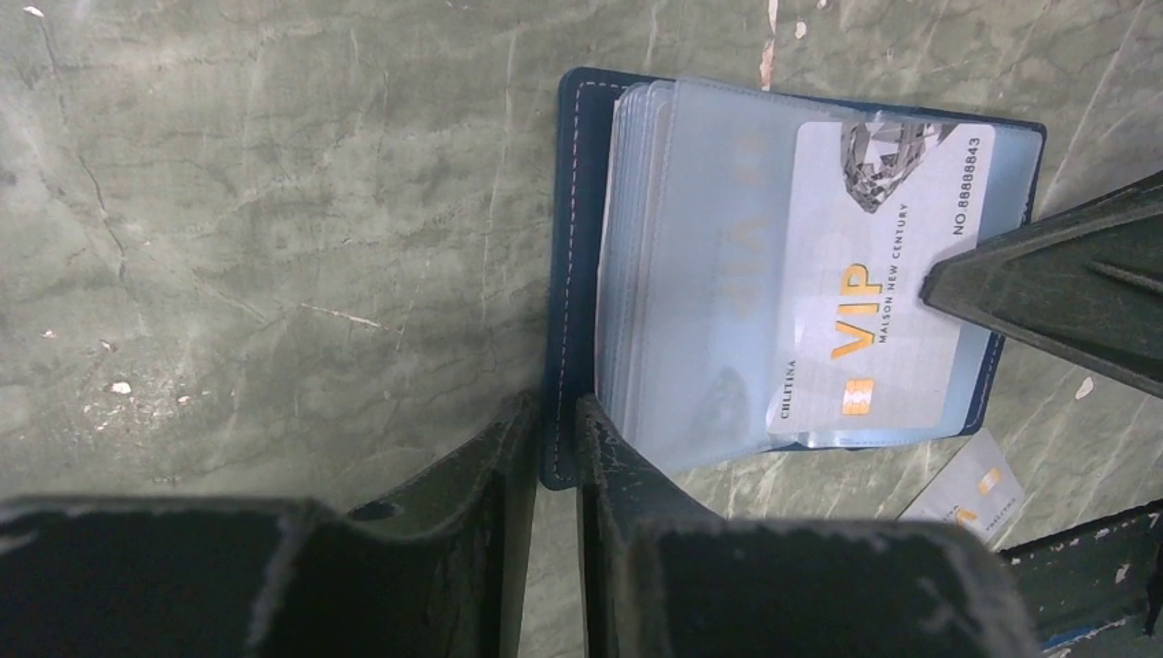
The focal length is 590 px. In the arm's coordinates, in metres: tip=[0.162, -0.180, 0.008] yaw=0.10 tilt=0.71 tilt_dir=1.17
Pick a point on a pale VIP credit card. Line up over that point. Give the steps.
Pale VIP credit card: at (890, 177)
Spot straight below the gripper: (554, 401)
Error right in the image ≈ 0.086 m
Error up in the image ≈ 0.056 m
Image right, in the arm's axes = (cos(yaw), sin(yaw)) = (cos(0.10), sin(0.10)) = (0.995, 0.100)
Image up, in the arm's axes = (-sin(yaw), cos(yaw)) = (-0.100, 0.995)
Move = error right × image right + error up × image up = 0.086 × (0.995, 0.100) + 0.056 × (-0.100, 0.995) = (0.080, 0.064) m
New position = tip + move = (0.162, -0.180) + (0.080, 0.064) = (0.242, -0.116) m
Distance to move = √(0.080² + 0.064²) = 0.102 m
Lined up before moving (within 0.02 m)? 0.102 ≥ 0.02, so no
